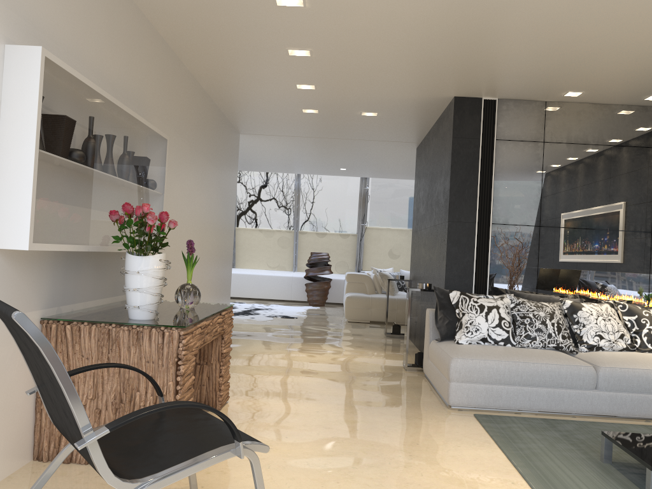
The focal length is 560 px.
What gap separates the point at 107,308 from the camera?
11.8ft

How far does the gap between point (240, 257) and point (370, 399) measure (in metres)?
9.67

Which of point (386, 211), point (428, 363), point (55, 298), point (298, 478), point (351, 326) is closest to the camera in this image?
point (298, 478)

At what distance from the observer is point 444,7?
3.86 meters

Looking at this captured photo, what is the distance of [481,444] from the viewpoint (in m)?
3.65

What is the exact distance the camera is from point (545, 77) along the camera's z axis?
5.15 metres

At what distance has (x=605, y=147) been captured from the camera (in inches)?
230

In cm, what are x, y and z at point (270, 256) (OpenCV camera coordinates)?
(-136, 31, 1392)

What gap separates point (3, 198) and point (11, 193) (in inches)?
1.7

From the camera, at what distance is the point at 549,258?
584 centimetres

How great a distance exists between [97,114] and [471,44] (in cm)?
290

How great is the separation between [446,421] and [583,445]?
913 mm

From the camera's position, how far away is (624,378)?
14.5 feet

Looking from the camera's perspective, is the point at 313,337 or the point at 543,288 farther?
the point at 313,337

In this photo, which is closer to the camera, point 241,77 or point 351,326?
point 241,77

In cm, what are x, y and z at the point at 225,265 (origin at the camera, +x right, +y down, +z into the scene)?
(-140, 30, 787)

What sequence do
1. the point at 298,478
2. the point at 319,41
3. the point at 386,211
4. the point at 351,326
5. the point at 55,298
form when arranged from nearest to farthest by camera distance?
the point at 298,478 → the point at 55,298 → the point at 319,41 → the point at 351,326 → the point at 386,211

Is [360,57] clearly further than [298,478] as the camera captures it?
Yes

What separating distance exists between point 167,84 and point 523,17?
291cm

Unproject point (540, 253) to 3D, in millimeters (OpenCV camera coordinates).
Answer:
(2217, 96, 5843)

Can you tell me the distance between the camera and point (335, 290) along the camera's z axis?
44.1 feet

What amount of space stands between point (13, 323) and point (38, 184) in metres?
1.01

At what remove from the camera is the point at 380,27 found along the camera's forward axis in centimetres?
424
